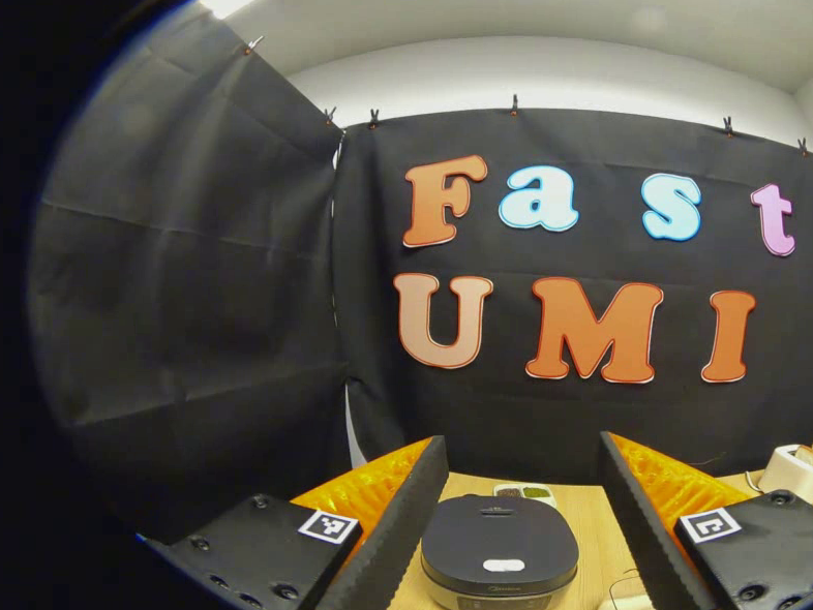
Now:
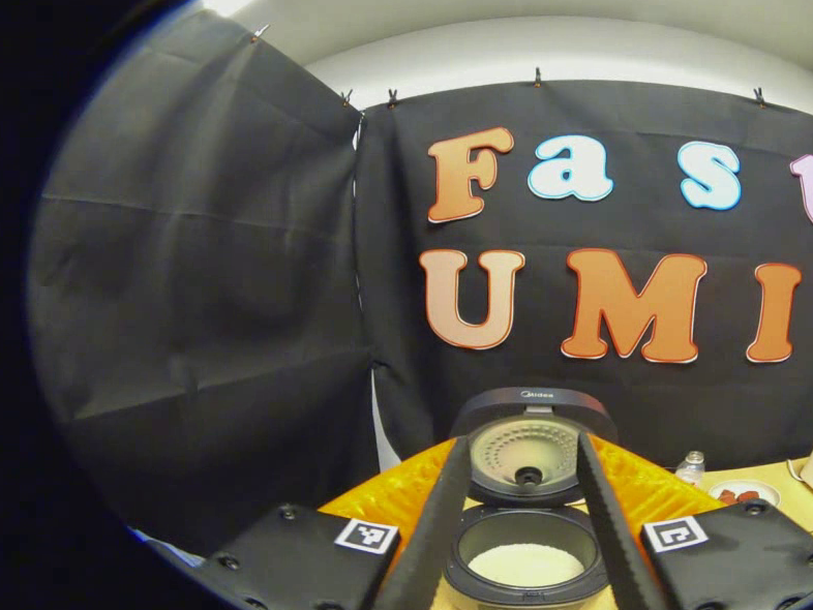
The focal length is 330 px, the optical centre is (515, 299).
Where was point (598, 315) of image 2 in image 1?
[560, 339]
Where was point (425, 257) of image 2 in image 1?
[399, 280]
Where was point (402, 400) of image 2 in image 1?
[375, 414]
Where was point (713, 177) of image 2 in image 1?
[674, 209]
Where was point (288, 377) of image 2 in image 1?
[268, 391]
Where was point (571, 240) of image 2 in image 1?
[537, 268]
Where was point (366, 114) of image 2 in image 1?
[347, 132]
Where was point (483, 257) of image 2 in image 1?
[454, 283]
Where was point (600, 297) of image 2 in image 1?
[562, 322]
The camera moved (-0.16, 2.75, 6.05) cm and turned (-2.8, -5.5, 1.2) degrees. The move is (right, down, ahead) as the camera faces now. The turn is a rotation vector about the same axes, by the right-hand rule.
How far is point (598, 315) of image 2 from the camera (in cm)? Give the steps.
Same point in image 1: (560, 339)
Lens distortion: small
With the camera's turn undone = (560, 339) rotated by (2.8, 5.5, -1.2) degrees = (593, 322)
Parallax in y = 322 − 315 = 7 px, too small to triangulate
Depth by eye ≈ 81.8 cm
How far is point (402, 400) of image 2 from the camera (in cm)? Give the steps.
Same point in image 1: (375, 414)
Lens distortion: too large to triangulate
Depth by eye ≈ 103.0 cm
